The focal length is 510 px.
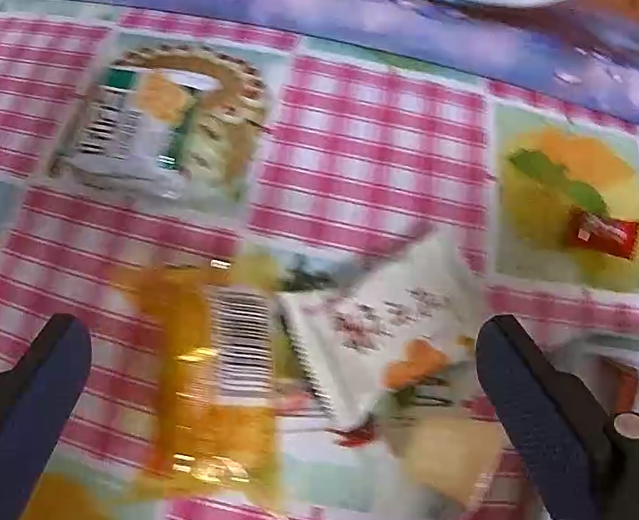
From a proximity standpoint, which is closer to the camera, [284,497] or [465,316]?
[284,497]

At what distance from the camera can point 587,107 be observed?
0.998 ft

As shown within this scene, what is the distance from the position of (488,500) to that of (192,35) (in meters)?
0.315

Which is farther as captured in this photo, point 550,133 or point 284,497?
point 550,133

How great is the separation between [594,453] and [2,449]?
0.315 ft

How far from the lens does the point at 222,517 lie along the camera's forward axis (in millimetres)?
200

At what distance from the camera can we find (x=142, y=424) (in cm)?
21.1

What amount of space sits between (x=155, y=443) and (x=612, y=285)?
0.806 feet

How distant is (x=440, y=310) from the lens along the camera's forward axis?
22.7cm

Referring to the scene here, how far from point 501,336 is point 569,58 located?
25.4cm

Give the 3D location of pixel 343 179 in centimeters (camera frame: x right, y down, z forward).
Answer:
(1.3, -4.2, 26.6)

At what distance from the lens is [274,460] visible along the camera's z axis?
185 mm

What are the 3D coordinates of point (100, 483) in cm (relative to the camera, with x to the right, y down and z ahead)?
(-9.4, 10.4, 19.8)

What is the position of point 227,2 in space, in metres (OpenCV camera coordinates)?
(-0.057, -0.162, 0.290)

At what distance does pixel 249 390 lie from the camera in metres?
0.185

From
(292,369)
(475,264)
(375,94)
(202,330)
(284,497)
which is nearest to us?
(202,330)

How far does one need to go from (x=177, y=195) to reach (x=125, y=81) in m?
0.068

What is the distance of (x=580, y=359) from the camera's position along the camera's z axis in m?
0.226

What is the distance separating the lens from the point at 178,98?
0.808 feet

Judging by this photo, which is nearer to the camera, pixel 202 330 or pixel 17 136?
pixel 202 330

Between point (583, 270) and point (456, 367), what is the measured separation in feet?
0.314

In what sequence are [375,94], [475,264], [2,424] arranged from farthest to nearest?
1. [375,94]
2. [475,264]
3. [2,424]

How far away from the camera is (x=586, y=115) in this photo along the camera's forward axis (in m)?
0.303
